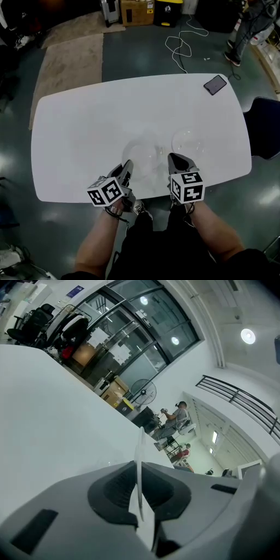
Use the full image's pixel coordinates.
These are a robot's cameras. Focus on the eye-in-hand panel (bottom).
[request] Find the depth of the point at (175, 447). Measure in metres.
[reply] Around 4.706 m
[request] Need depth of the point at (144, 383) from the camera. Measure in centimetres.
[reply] Around 286.8 cm
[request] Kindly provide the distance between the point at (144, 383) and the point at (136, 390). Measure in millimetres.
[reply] Around 411 mm
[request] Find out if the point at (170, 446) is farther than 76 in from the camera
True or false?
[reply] True
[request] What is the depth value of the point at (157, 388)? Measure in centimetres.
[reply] Around 274.7 cm
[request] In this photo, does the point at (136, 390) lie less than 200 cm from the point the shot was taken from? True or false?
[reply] False
